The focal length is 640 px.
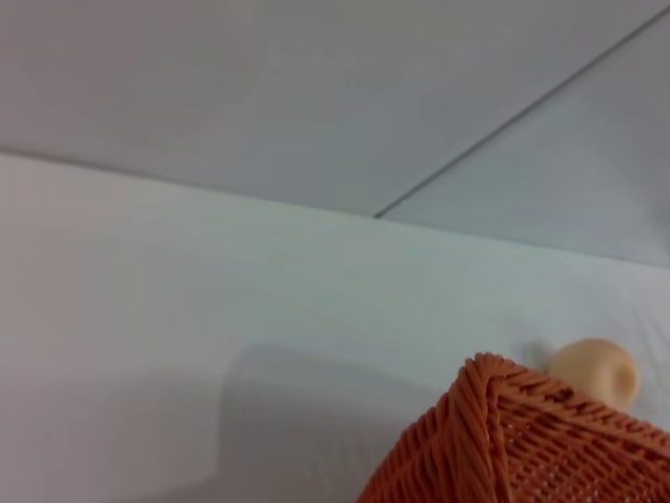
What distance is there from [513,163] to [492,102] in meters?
0.08

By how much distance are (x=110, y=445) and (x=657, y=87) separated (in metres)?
0.36

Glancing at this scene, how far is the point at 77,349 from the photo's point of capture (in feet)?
0.90

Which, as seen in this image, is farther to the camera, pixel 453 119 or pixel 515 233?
pixel 515 233

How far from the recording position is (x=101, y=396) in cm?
27.1

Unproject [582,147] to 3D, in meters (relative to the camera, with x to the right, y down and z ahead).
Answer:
(0.166, -0.070, 0.437)

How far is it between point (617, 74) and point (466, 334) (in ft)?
0.59

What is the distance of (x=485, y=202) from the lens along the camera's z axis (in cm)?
47.3

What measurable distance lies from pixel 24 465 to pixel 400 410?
19.4 centimetres

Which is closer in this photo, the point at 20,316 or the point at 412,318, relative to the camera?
the point at 20,316

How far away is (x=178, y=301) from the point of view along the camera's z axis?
1.032 ft

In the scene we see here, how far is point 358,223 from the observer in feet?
1.41

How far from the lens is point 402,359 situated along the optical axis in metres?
0.38

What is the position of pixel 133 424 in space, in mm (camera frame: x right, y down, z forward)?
(-86, 74, 273)

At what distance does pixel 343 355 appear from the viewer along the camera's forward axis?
35.7 centimetres

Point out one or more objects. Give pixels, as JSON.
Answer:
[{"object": "basket", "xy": [504, 441]}, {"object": "egg yolk pastry", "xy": [595, 369]}]

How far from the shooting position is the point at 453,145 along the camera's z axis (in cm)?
39.1

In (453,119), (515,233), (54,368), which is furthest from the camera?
(515,233)
